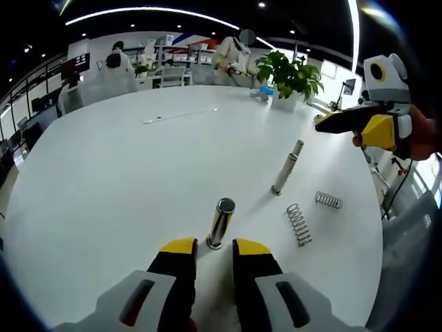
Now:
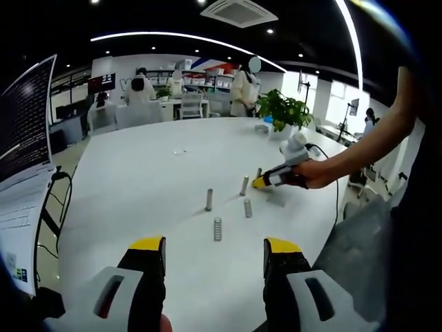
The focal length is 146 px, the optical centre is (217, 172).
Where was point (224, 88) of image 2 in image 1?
[208, 63]
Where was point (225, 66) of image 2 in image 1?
[209, 41]
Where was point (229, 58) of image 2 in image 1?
[214, 33]
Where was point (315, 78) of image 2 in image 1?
[306, 56]
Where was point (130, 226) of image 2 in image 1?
[59, 284]
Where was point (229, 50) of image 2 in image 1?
[215, 24]
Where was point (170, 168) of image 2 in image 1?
[131, 145]
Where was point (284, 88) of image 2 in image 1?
hidden
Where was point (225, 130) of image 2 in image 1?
[215, 95]
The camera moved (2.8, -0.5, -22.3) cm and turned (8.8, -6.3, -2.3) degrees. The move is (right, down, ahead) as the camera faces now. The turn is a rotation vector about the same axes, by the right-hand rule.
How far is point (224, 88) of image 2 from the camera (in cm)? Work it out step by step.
Match in image 1: (208, 63)
Lens distortion: too large to triangulate
Estimated depth: about 521.6 cm
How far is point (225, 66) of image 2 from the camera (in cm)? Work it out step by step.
Match in image 1: (209, 41)
Lens distortion: too large to triangulate
Estimated depth: about 503.2 cm
